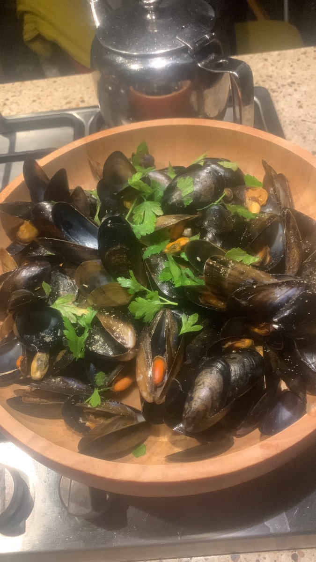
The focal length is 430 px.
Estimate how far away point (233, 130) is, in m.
0.425
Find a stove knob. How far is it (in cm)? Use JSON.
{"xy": [84, 499], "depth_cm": 31.8}
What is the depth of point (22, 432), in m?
0.286
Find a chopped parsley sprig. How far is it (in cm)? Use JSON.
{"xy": [145, 301], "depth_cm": 32.2}
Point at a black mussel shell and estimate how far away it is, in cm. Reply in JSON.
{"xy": [264, 300], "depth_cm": 29.4}
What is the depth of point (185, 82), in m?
0.481
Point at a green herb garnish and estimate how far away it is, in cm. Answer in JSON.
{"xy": [241, 256], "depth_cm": 33.2}
